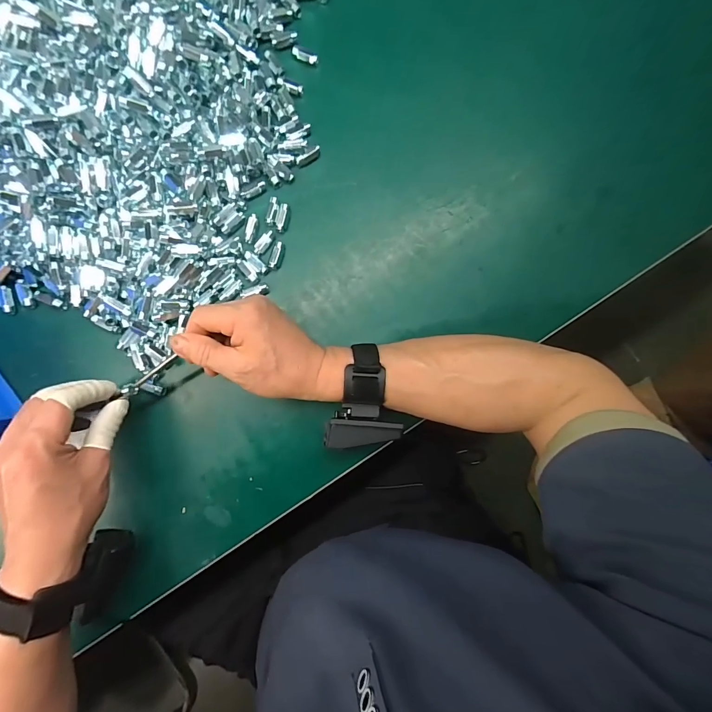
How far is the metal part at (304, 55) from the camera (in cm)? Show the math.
Endpoints: (291, 49), (317, 62)
Real size ≈ 3.1 cm
Size in the image = √((317 − 291)² + (62 − 49)²) = 29 px
Focal length ≈ 370 px
Distance from the camera = focal length × real size ÷ size in the image = 370 × 3.1 ÷ 29 = 39.6 cm
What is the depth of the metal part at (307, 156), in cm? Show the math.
Endpoints: (295, 165), (319, 148)
Real size ≈ 3.1 cm
Size in the image = √((319 − 295)² + (165 − 148)²) = 29 px
Distance from the camera = focal length × real size ÷ size in the image = 370 × 3.1 ÷ 29 = 39.6 cm
